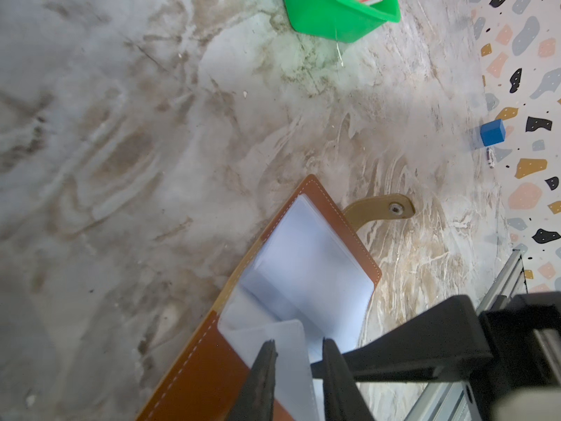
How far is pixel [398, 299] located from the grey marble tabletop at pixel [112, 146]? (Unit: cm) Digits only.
23.4
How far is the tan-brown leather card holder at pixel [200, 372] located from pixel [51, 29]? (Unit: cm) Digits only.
14.5
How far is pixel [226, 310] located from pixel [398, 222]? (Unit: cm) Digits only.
18.3
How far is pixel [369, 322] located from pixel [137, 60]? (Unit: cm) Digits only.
21.7
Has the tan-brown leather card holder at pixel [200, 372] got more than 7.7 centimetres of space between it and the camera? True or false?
True.
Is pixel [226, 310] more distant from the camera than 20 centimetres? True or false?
False.
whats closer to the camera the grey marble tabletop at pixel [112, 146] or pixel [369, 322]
grey marble tabletop at pixel [112, 146]
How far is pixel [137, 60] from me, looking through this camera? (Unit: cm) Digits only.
11.7
